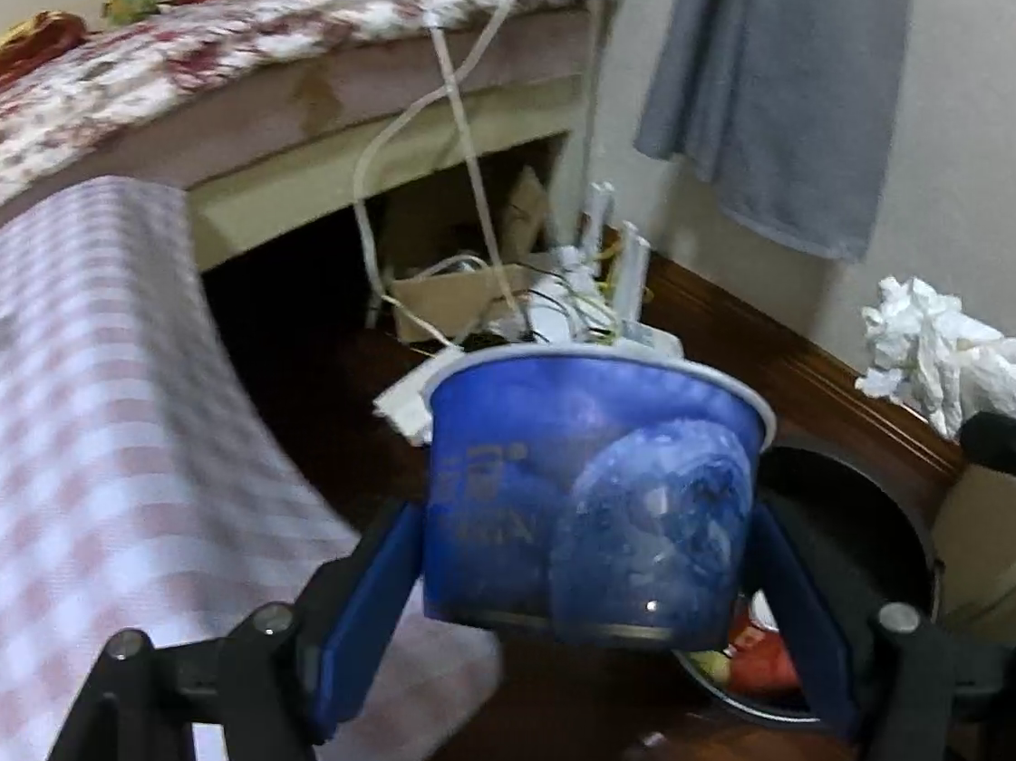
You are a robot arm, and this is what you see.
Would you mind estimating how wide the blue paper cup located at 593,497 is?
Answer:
6.3 centimetres
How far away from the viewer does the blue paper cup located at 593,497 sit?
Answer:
9.1 centimetres
